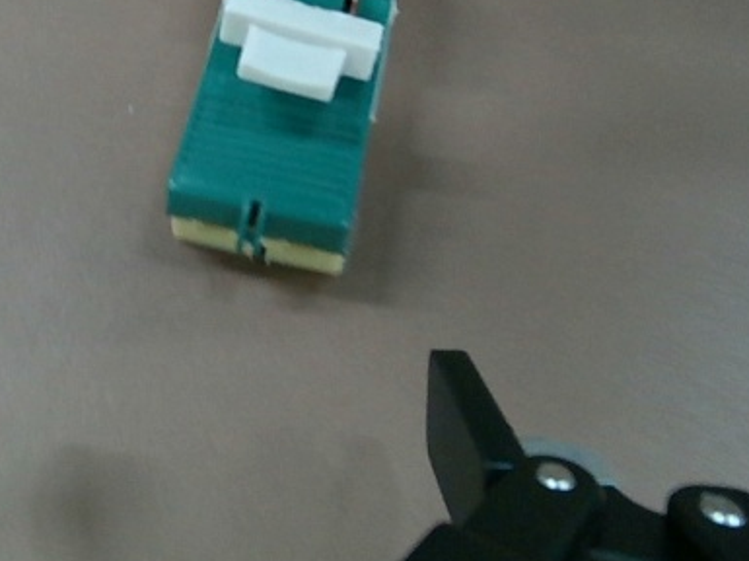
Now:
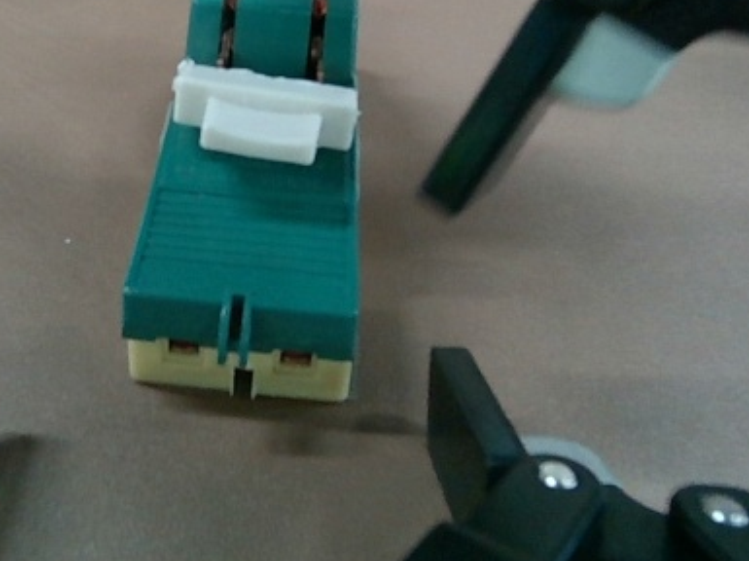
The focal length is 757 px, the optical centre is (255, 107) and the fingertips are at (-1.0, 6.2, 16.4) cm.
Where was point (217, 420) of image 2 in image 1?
[237, 276]
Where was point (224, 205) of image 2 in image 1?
[255, 117]
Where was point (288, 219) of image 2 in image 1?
[307, 135]
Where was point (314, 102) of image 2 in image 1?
[341, 39]
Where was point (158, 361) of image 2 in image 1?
[194, 230]
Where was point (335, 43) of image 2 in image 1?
out of view
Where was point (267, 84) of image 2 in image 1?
[303, 15]
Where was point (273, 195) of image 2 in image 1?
[298, 112]
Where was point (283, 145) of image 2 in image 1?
[306, 84]
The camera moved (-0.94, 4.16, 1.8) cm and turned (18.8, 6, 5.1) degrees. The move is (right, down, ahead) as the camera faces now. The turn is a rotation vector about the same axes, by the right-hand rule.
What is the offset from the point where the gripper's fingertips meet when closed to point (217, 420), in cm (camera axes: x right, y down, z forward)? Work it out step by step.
Match in image 1: (237, 276)
Lens distortion: small
With the camera's turn undone = (237, 276) rotated by (-18.8, -6, -5.1) degrees = (178, 576)
Parallax in y = 576 - 420 = 156 px
Pixels from centre = 576 - 107 = 469 px
Depth = (focal length * move down - pixels from centre * move ahead) / parallax = (757 * 4.16 - 469 * 1.8) / 156 = (3149.12 - 844.2) / 156 = 2304.92 / 156 = 14.8 cm
Right of the camera = (x - centre x) * depth / focal length = (217 - 255) * 14.8 / 757 = -0.7 cm
Down from the camera = (y - centre y) * depth / focal length = (420 - 107) * 14.8 / 757 = 6.1 cm
From the fingertips = (right, down, depth) - fingertips = (-0.7, 6.1, 14.8) - (-1.0, 6.2, 16.4) = (0.3, -0.1, -1.6) cm
Between the fingers? yes
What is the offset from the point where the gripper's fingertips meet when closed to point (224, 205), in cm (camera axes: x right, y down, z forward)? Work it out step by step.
Match in image 1: (255, 117)
Lens distortion: small
With the camera's turn undone = (255, 117) rotated by (-18.8, -6, -5.1) degrees = (185, 380)
Parallax in y = 380 - 205 = 175 px
Pixels from centre = 380 - 107 = 273 px
Depth = (focal length * move down - pixels from centre * move ahead) / parallax = (757 * 4.16 - 273 * 1.8) / 175 = (3149.12 - 491.4) / 175 = 2657.72 / 175 = 15.2 cm
Right of the camera = (x - centre x) * depth / focal length = (224 - 255) * 15.2 / 757 = -0.6 cm
Down from the camera = (y - centre y) * depth / focal length = (205 - 107) * 15.2 / 757 = 2.0 cm
From the fingertips = (right, down, depth) - fingertips = (-0.6, 2.0, 15.2) - (-1.0, 6.2, 16.4) = (0.4, -4.2, -1.2) cm
Between the fingers? no
